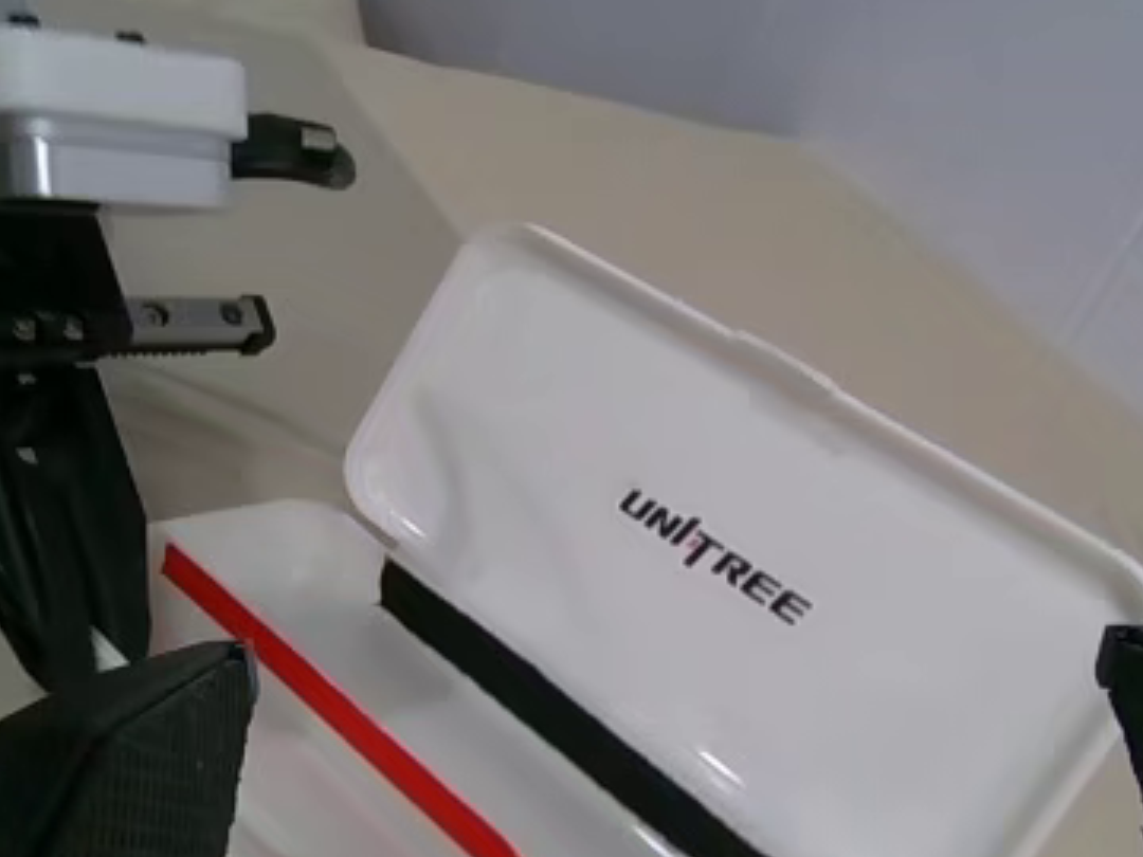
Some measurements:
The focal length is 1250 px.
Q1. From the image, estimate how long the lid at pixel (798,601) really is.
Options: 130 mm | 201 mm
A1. 201 mm

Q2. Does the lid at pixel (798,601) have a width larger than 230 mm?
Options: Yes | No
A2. No

